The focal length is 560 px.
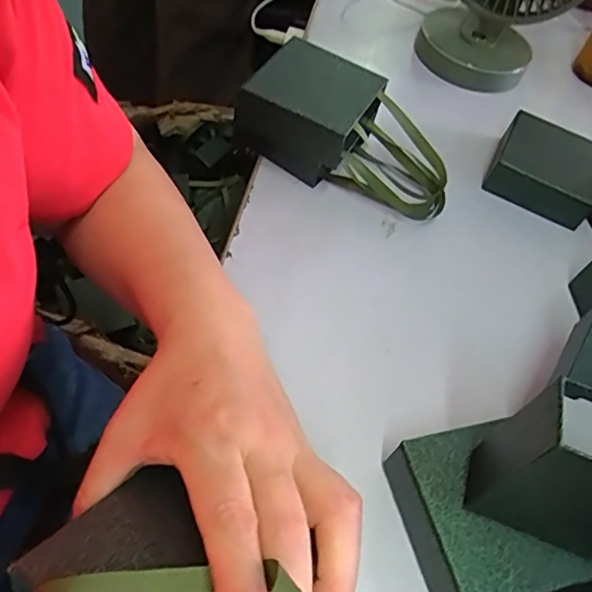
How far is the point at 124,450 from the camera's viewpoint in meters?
0.242

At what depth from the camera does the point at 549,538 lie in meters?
0.298

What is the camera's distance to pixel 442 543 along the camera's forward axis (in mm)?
290

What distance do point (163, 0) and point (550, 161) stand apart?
77.0 centimetres

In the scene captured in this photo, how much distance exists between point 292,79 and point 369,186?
0.102m

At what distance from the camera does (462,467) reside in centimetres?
31.6

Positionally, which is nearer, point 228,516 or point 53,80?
point 228,516

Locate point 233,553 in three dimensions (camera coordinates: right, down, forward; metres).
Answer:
(-0.021, 0.085, 0.186)

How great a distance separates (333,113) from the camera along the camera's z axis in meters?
0.410

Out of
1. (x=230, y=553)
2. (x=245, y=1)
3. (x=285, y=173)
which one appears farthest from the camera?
(x=245, y=1)

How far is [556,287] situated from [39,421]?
411mm

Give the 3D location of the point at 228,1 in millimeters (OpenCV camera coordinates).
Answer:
(-112, -487, 932)

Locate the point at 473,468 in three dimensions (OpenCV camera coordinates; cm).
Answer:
(9.9, 9.7, 31.5)

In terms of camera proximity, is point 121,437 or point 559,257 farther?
point 559,257

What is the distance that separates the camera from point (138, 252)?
337 mm

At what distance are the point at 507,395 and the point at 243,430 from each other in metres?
0.282

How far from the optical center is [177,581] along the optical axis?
199 millimetres

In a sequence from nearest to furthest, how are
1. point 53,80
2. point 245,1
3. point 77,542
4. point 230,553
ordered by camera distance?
point 230,553
point 77,542
point 53,80
point 245,1

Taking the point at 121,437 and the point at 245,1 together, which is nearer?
the point at 121,437

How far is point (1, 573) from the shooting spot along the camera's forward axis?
38.7 centimetres

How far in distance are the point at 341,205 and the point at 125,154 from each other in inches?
7.39

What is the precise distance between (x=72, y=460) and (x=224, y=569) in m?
0.276

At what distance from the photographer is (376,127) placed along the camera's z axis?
18.52 inches
